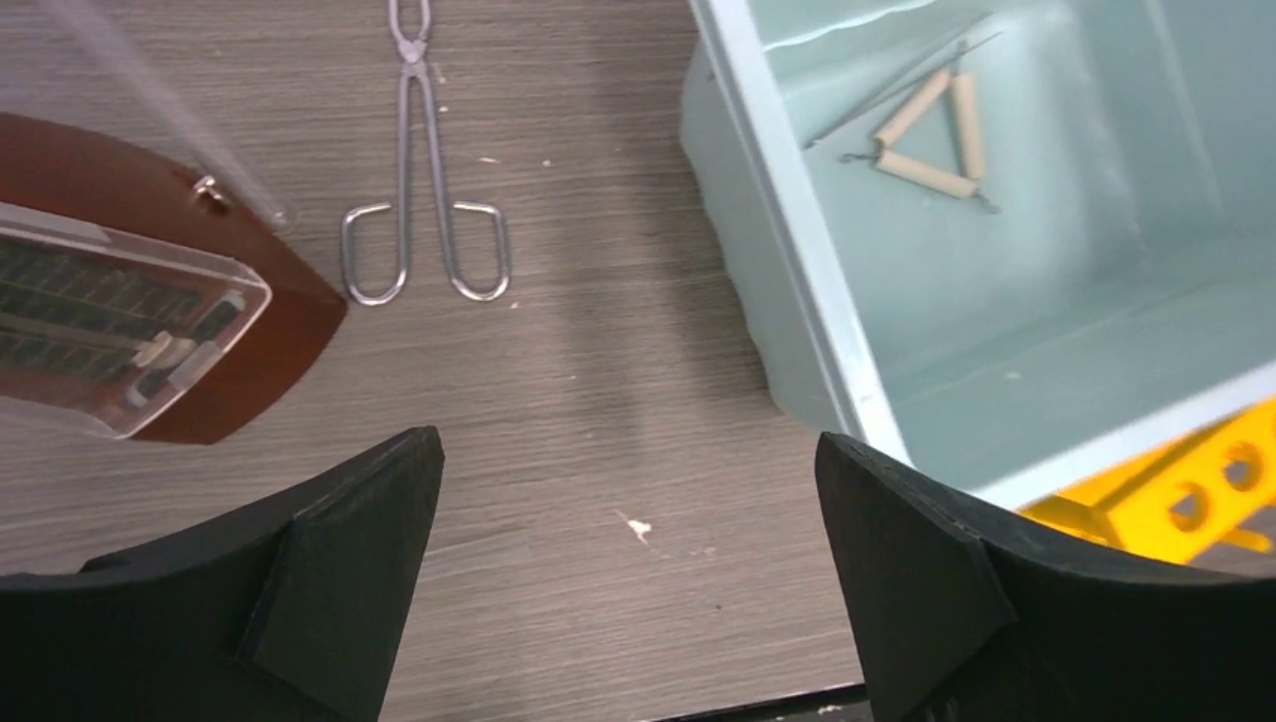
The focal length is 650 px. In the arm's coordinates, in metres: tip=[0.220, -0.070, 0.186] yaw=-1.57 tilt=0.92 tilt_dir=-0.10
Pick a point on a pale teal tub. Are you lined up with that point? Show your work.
Pale teal tub: pixel (1016, 342)
Spot straight below the gripper: (581, 411)
Error right in the image ≈ 0.234 m
Error up in the image ≈ 0.037 m
Image right, in the arm's axes = (cos(yaw), sin(yaw)) = (cos(-1.57), sin(-1.57)) = (0.001, -1.000)
Image up, in the arm's axes = (-sin(yaw), cos(yaw)) = (1.000, 0.001)
Move = error right * image right + error up * image up = 0.234 * (0.001, -1.000) + 0.037 * (1.000, 0.001) = (0.037, -0.234) m
New position = tip + move = (0.220, -0.070) + (0.037, -0.234) = (0.257, -0.304) m
Length of the move = sqrt(0.037^2 + (-0.234)^2) = 0.237 m
Lined up (within 0.02 m)? 0.237 >= 0.02, so no
